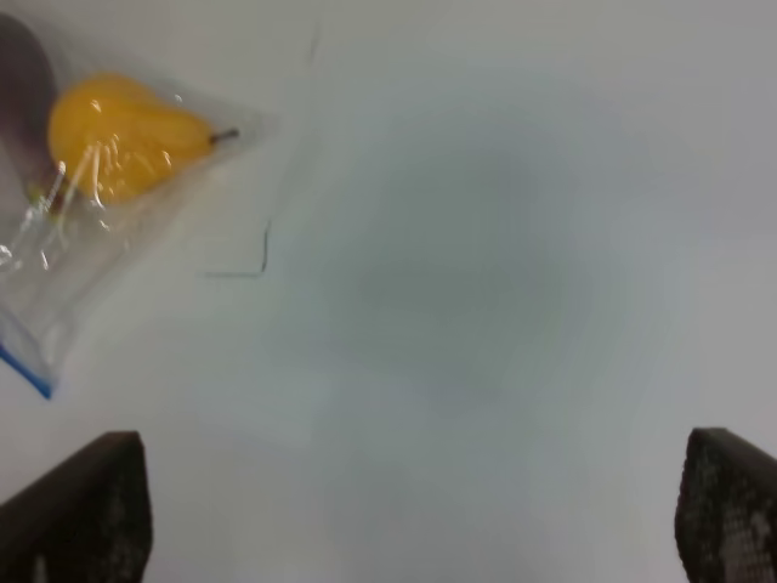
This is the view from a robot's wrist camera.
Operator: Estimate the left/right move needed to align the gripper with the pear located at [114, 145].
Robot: Maybe 0.176 m left.
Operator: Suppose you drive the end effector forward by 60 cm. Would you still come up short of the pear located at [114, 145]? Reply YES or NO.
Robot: NO
